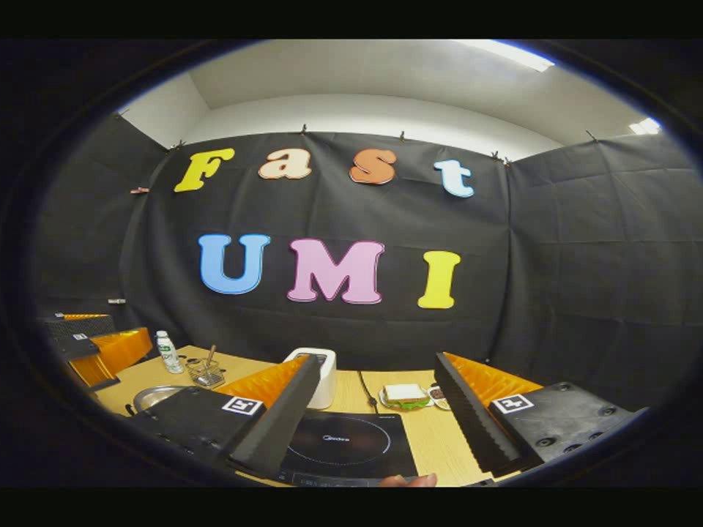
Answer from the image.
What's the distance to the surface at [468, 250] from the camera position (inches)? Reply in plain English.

Measured from the camera, the surface at [468, 250] is 33.5in away.

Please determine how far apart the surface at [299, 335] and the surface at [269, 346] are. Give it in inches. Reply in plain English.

In the real scene, the surface at [299, 335] and the surface at [269, 346] are separated by 6.1in, point to point.

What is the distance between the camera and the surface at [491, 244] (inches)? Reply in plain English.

The distance between the lens and the surface at [491, 244] is 33.6in.

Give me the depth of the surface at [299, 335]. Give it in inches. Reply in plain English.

The camera sees the surface at [299, 335] at a depth of 32.5in.

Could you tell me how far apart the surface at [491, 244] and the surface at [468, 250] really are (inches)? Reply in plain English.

The 3D distance between the surface at [491, 244] and the surface at [468, 250] comes to 5.4in.

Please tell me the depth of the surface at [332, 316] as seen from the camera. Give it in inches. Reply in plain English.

From the lens, the surface at [332, 316] is about 32.6in away.

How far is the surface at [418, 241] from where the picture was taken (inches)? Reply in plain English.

Measured from the camera, the surface at [418, 241] is 33.6in away.

